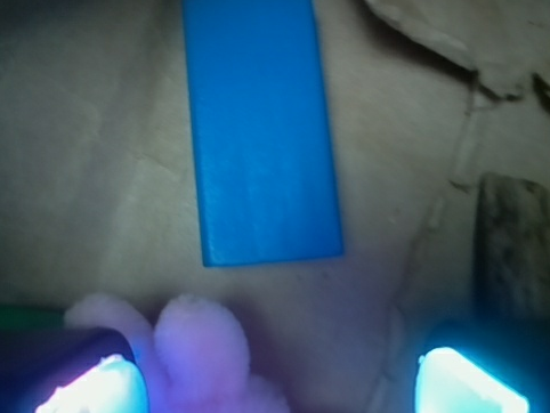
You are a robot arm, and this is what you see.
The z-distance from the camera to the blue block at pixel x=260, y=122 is 80 millimeters.
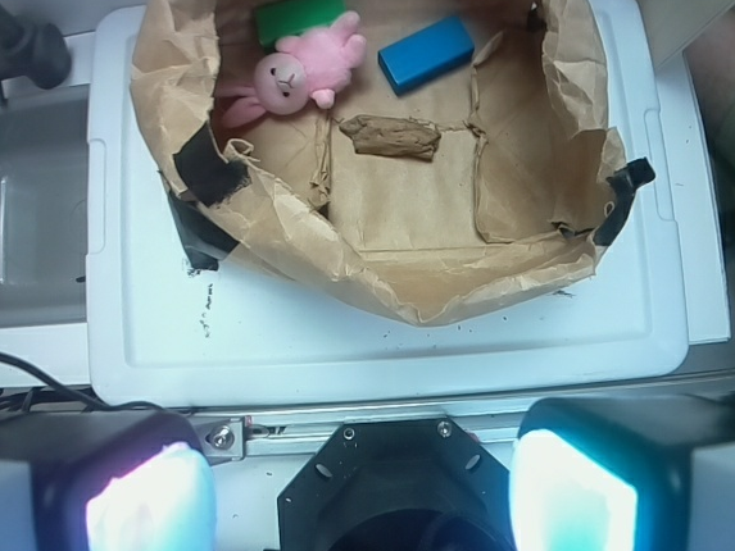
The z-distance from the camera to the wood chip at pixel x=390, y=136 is 291 millimeters.
